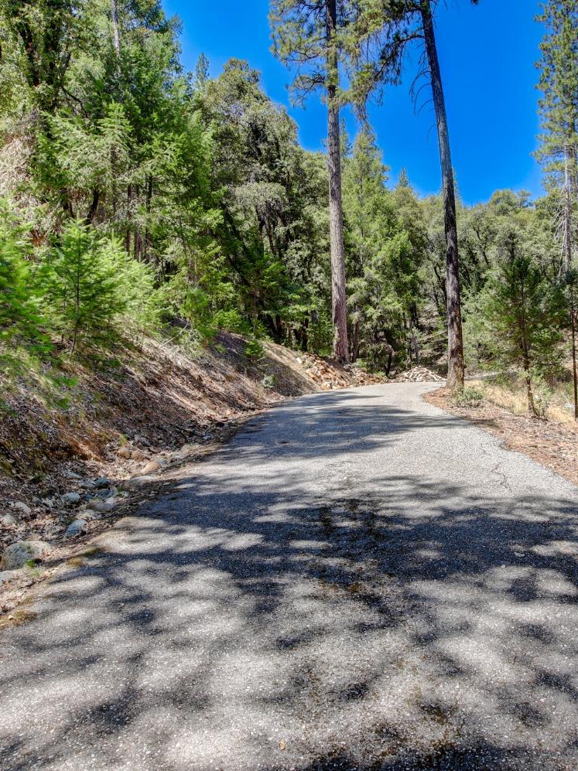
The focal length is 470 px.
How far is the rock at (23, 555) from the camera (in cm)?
299.2
